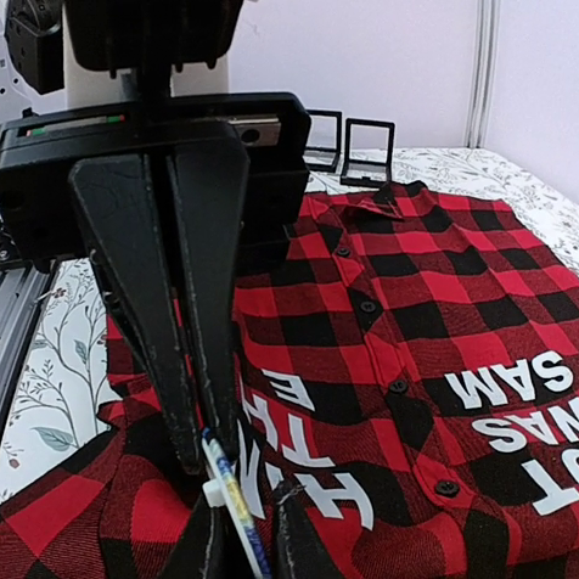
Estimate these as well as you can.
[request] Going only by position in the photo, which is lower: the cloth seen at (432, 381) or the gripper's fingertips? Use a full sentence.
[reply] In the photo, the gripper's fingertips appear lower than the cloth seen at (432, 381).
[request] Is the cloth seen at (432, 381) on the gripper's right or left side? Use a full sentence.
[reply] To line up with the cloth seen at (432, 381), the gripper must shift right.
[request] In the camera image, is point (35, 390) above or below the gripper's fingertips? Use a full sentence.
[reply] In the camera image, point (35, 390) is above the gripper's fingertips.
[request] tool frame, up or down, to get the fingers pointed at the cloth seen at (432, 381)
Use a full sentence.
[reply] To aim directly at the cloth seen at (432, 381), the end effector must shift, in its own frame, down.
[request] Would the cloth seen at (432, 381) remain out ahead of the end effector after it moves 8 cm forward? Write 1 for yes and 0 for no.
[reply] 1
